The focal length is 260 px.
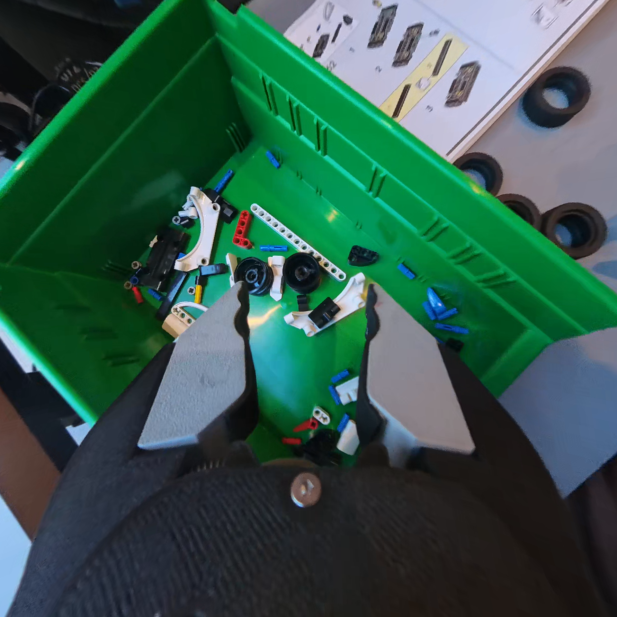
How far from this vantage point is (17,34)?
17.4 centimetres

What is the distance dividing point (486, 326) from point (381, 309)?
5.33 inches

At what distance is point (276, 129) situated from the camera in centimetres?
19.6

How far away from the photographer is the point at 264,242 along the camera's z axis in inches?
9.07

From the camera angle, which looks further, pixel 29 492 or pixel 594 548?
pixel 594 548

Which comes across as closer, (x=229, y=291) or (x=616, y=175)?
(x=229, y=291)

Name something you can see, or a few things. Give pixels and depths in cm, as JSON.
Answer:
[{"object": "red L-beam", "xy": [241, 231], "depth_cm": 22.9}, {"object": "green bin", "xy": [299, 110], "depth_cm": 16.2}, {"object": "long white beam", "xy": [298, 240], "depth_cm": 22.4}]

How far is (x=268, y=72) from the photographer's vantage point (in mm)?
156

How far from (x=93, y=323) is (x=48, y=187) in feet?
0.280

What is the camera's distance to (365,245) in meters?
0.223

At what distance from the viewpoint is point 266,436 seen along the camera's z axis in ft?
0.697

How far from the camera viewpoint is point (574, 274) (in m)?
0.116

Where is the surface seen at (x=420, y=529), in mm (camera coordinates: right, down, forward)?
(19, 38, 45)

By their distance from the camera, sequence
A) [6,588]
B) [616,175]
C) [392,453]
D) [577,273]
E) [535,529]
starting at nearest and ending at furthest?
[535,529], [392,453], [577,273], [6,588], [616,175]

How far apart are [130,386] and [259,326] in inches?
5.97

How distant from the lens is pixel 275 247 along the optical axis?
0.224 m

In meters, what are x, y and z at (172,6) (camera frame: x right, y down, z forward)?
(-0.074, -0.164, 0.140)

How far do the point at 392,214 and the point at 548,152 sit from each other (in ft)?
0.550
